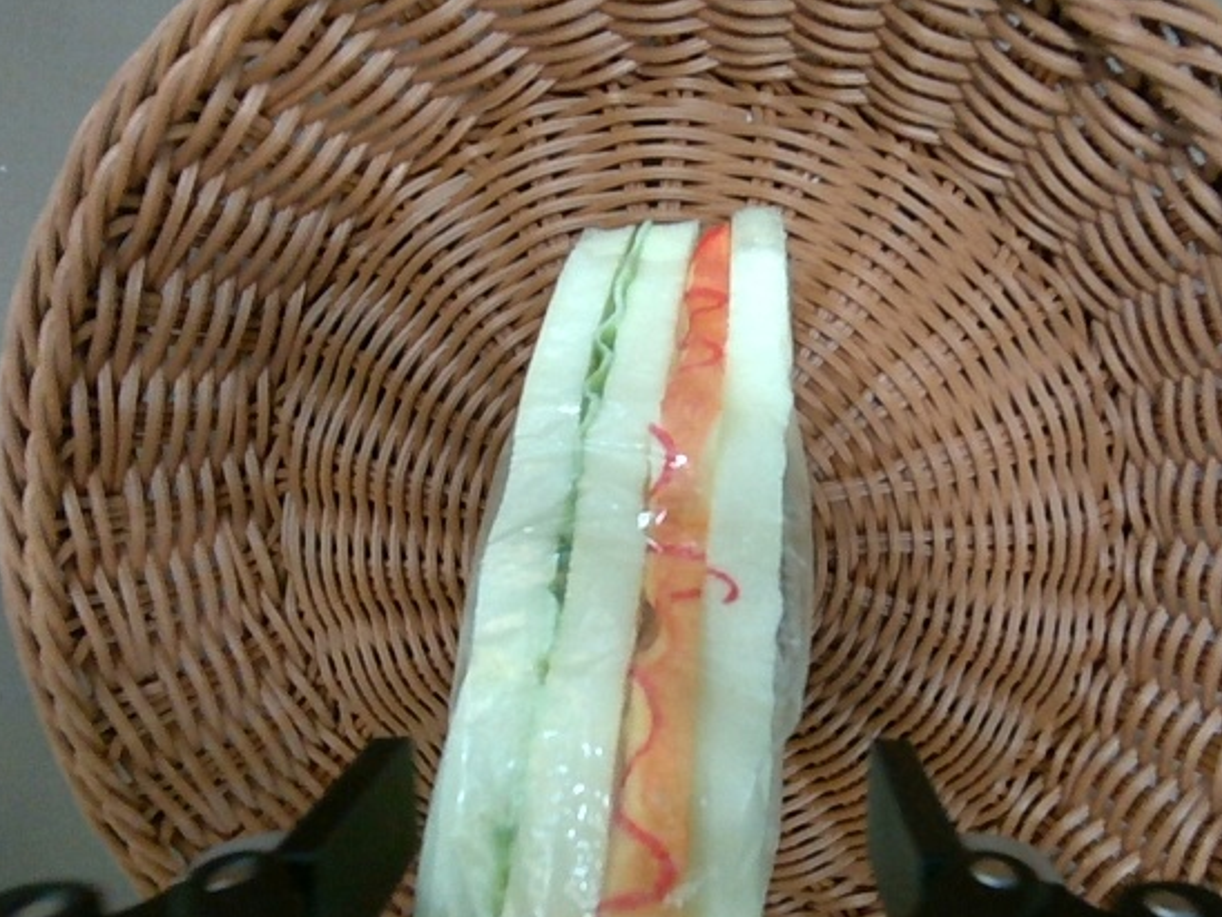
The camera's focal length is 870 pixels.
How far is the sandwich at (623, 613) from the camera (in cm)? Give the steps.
Actual size ≈ 5.5 cm
Edges: (474, 590), (807, 642)
Size in the image = √((807 − 474)² + (642 − 590)²) = 337 px
Distance = focal length × actual size ÷ size in the image = 870 × 5.5 ÷ 337 = 14.2 cm
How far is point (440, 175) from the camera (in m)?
0.20
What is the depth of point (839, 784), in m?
0.23
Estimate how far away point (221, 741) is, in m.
0.21
